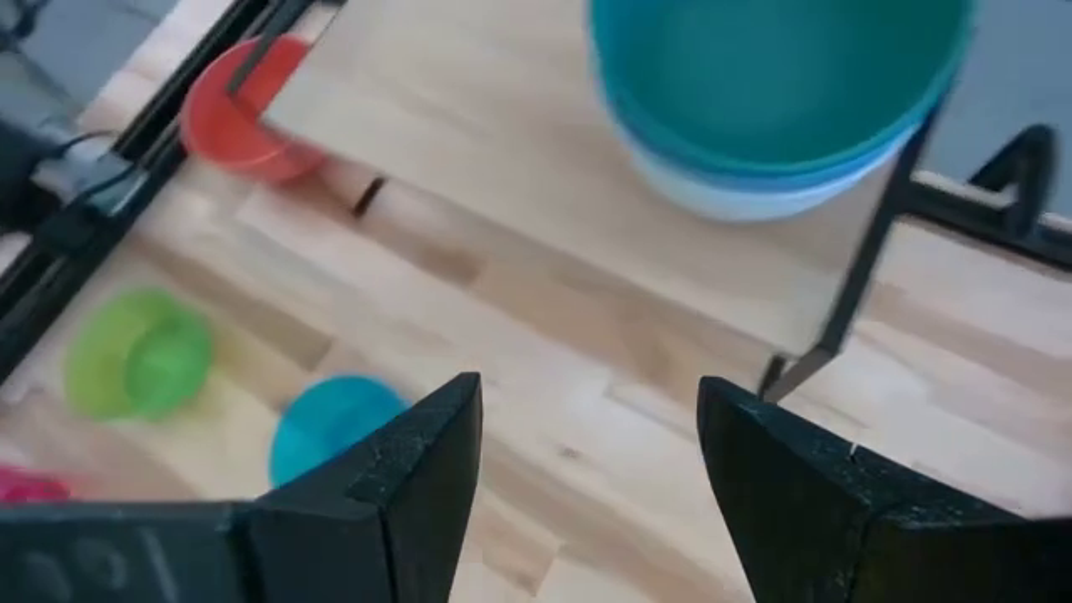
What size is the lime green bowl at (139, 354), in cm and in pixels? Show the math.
True size ≈ 12.5 cm
Edges: (139, 290), (139, 416)
Size in the image = 416 − 290 = 126 px
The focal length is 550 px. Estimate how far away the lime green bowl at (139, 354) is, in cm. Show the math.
Depth = focal length × true size ÷ size in the image = 550 × 12.5 ÷ 126 = 54.6 cm
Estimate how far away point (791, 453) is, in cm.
7.2
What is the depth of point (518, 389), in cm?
45.0
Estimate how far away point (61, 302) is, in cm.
54.6
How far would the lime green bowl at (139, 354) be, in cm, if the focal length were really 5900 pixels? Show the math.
Depth = focal length × true size ÷ size in the image = 5900 × 12.5 ÷ 126 = 585.3 cm
